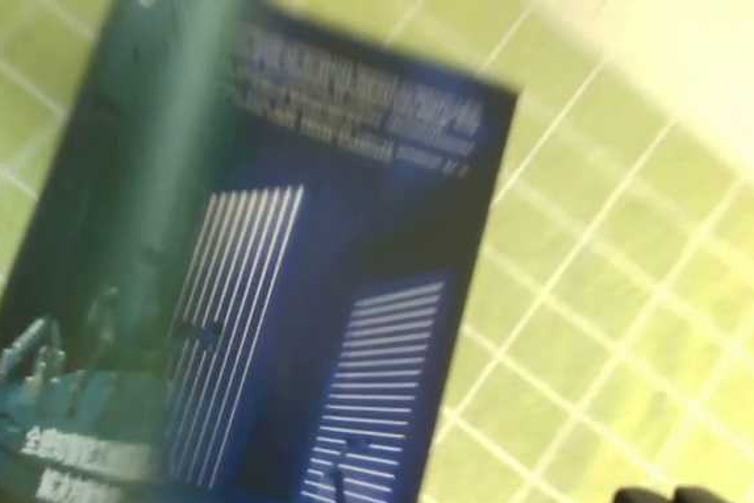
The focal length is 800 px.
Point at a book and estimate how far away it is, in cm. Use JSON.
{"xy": [274, 343], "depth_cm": 37.9}
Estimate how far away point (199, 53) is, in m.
0.404
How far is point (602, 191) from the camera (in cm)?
43.2
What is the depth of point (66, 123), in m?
0.389
